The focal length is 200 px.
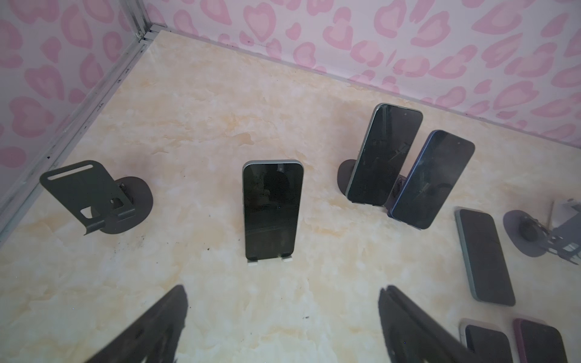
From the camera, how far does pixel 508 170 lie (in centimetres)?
45.2

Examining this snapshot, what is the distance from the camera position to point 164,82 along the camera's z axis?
418 millimetres

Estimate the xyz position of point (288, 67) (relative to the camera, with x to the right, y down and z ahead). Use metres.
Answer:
(0.014, -0.257, 0.487)

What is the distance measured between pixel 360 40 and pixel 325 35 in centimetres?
7.8

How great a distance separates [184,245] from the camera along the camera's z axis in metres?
0.305

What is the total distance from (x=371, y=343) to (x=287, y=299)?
0.130 meters

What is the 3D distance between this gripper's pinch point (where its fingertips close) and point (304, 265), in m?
0.236

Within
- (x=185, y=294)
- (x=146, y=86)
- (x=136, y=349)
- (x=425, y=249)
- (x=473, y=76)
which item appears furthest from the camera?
(x=473, y=76)

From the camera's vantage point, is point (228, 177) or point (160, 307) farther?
point (228, 177)

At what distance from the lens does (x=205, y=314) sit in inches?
10.84

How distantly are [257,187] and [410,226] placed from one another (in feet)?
0.983

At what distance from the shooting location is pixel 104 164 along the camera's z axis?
1.101 ft

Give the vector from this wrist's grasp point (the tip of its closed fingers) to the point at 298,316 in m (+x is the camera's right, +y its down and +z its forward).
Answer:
(0.024, 0.129, 0.194)

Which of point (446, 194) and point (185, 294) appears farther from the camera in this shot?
point (446, 194)

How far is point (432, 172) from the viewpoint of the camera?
1.053ft

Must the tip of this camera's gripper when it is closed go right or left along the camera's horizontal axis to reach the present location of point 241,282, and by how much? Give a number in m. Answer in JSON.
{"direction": "left", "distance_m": 0.059}

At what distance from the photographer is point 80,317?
0.256 m

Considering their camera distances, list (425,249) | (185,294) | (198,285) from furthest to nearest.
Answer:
(425,249) > (198,285) > (185,294)

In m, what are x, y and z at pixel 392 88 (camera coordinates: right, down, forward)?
(0.279, -0.223, 0.517)

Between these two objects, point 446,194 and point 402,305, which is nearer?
point 402,305

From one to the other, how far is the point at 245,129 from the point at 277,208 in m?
0.204

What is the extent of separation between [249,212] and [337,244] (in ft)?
0.555

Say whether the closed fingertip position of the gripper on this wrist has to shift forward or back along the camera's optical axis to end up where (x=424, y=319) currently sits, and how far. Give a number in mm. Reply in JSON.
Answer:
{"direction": "back", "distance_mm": 24}

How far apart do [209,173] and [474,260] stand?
1.570 ft

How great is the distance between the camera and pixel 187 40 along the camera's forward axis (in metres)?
0.474

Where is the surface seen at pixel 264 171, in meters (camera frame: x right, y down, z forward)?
(-0.020, -0.011, 0.226)

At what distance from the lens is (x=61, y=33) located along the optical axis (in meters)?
0.363
